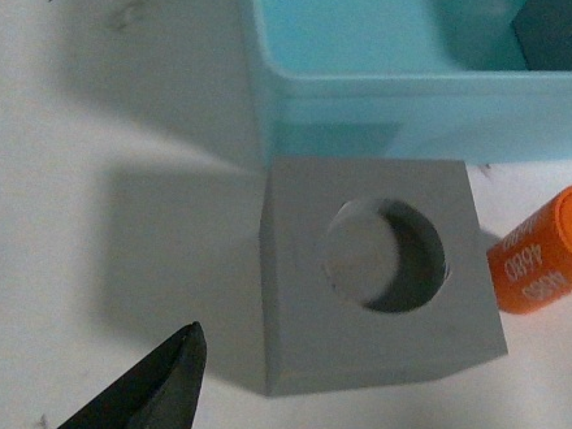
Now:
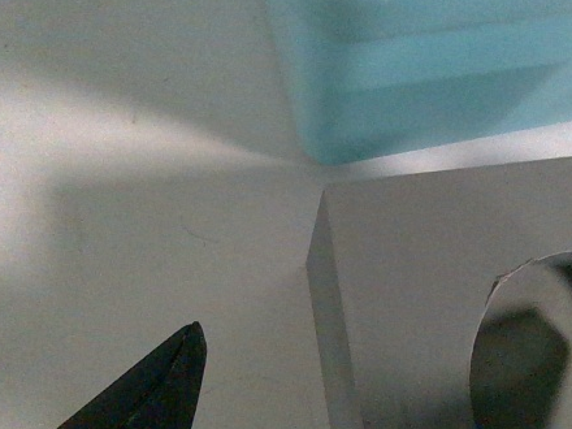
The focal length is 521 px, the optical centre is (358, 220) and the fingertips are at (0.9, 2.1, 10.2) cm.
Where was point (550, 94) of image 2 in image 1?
[410, 140]
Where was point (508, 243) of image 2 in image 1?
[352, 188]
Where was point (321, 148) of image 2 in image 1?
[275, 162]
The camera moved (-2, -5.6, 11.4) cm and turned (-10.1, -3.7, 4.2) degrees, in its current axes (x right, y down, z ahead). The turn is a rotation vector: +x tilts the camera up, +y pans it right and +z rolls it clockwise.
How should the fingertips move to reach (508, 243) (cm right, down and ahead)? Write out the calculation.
In image 1: (352, 188)
Lens distortion: small
Corrected for the turn = (352, 188) rotated by (10.1, 3.7, -4.2) degrees = (380, 93)
Parallax in y = 93 − 243 = -150 px
Pixels from centre = 93 − 220 = -127 px
Depth = (focal length × move down − pixels from centre × move ahead) ÷ parallax = (521 × (-5.6) − (-127) × 11.4) ÷ (-150) = (-2917.6 − (-1447.8)) ÷ (-150) = -1469.8 ÷ (-150) = 9.8 cm
Right of the camera = (x − centre x) × depth ÷ focal length = (508 − 358) × 9.8 ÷ 521 = 2.8 cm
Down from the camera = (y − centre y) × depth ÷ focal length = (243 − 220) × 9.8 ÷ 521 = 0.4 cm
From the fingertips = (right, down, depth) − fingertips = (2.8, 0.4, 9.8) − (0.9, 2.1, 10.2) = (1.9, -1.7, -0.4) cm
Would closing now pinch that exact spot? maybe
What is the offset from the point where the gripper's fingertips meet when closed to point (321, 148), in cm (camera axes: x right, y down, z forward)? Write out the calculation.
In image 1: (275, 162)
Lens distortion: small
Corrected for the turn = (275, 162) rotated by (10.1, 3.7, -4.2) degrees = (299, 72)
Parallax in y = 72 − 148 = -76 px
Pixels from centre = 72 − 220 = -148 px
Depth = (focal length × move down − pixels from centre × move ahead) ÷ parallax = (521 × (-5.6) − (-148) × 11.4) ÷ (-76) = (-2917.6 − (-1687.2)) ÷ (-76) = -1230.4 ÷ (-76) = 16.2 cm
Right of the camera = (x − centre x) × depth ÷ focal length = (321 − 358) × 16.2 ÷ 521 = -1.2 cm
Down from the camera = (y − centre y) × depth ÷ focal length = (148 − 220) × 16.2 ÷ 521 = -2.2 cm
From the fingertips = (right, down, depth) − fingertips = (-1.2, -2.2, 16.2) − (0.9, 2.1, 10.2) = (-2.1, -4.3, 6.0) cm
Would closing now pinch that exact spot? no
